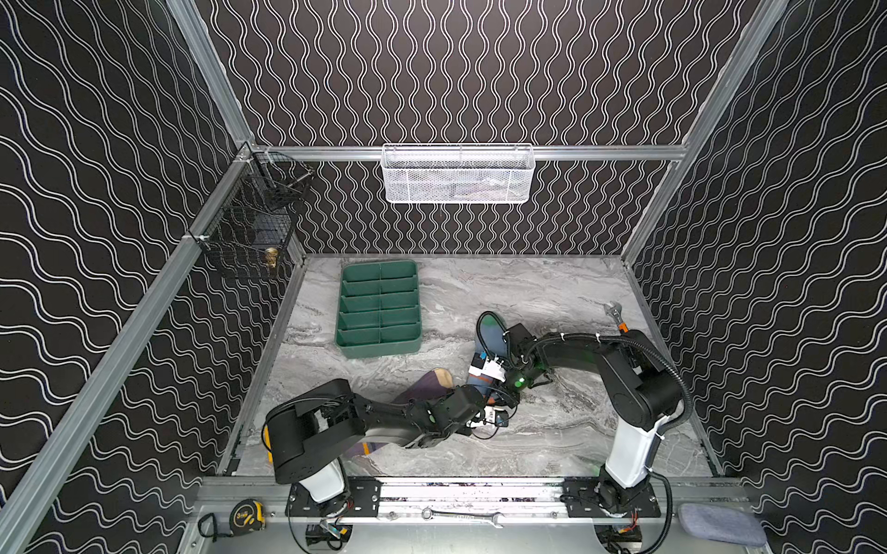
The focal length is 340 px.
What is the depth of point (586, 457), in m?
0.819
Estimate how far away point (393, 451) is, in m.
0.826
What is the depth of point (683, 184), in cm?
99.2
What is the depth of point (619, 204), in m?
1.108
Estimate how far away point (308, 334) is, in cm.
103.2
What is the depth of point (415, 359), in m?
0.973
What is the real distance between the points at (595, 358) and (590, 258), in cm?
78.3
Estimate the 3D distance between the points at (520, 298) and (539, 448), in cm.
45.5
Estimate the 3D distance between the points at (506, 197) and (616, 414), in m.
0.598
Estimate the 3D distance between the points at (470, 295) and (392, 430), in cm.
63.8
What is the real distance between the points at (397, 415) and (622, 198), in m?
0.954
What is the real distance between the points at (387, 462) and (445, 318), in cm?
43.1
